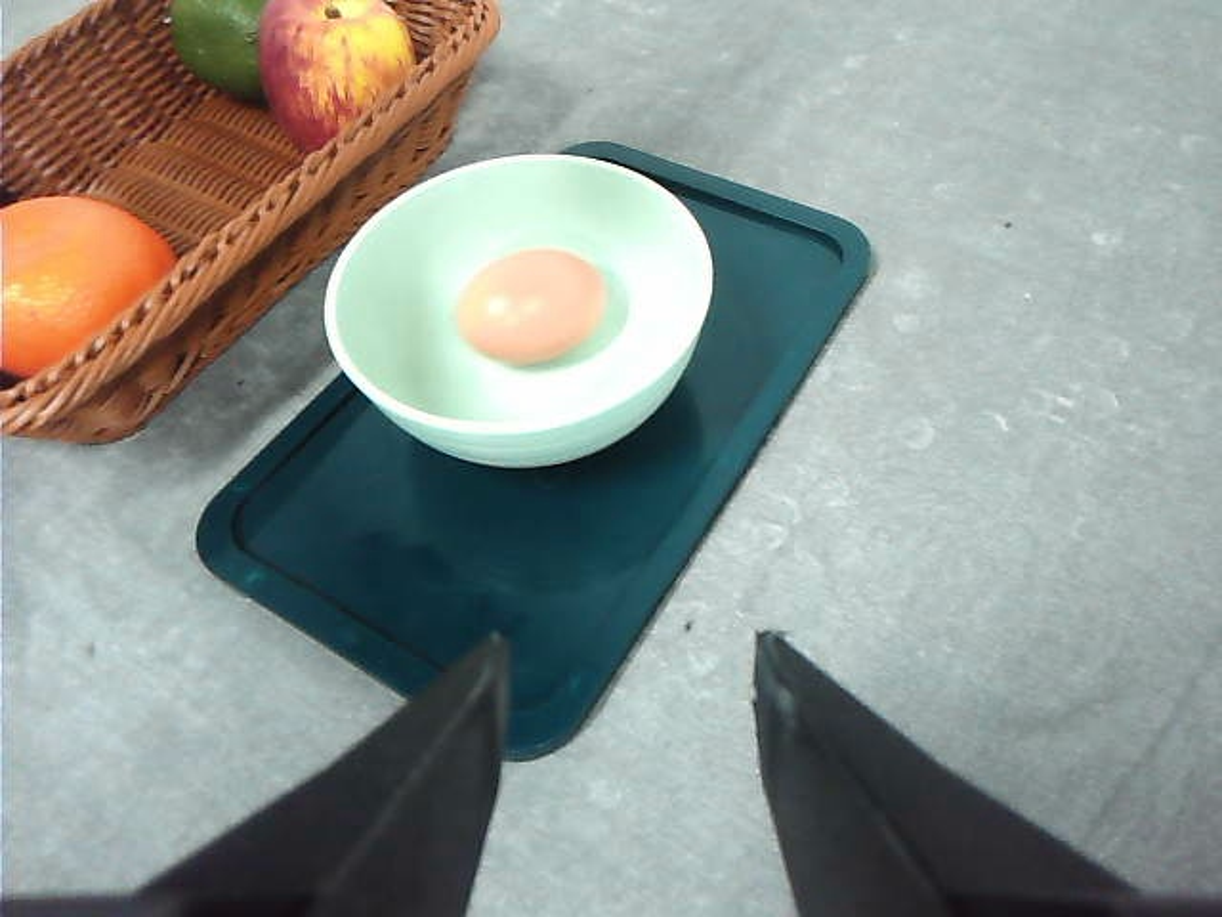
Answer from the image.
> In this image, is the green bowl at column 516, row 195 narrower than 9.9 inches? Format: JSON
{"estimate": true}
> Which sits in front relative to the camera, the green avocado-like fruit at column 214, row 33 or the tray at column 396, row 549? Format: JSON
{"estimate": "tray"}
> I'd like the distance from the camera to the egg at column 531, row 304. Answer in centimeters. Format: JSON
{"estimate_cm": 31.9}
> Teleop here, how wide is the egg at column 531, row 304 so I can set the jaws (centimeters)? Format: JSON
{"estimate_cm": 5.7}
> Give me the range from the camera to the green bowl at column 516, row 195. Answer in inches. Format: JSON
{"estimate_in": 13.2}
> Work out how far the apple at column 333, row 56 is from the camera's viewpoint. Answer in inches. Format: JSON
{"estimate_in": 14.4}
